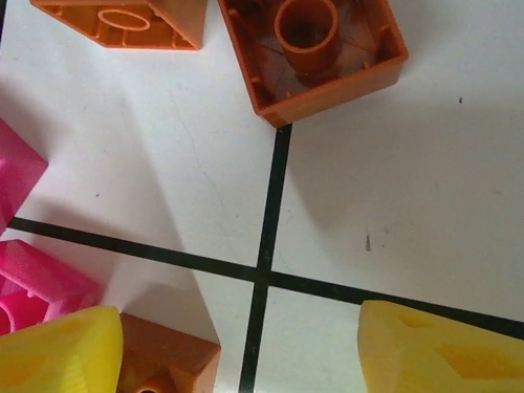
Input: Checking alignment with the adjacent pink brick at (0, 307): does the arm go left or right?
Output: Left!
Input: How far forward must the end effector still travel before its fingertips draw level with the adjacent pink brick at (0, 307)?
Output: Around 1.3 cm to go.
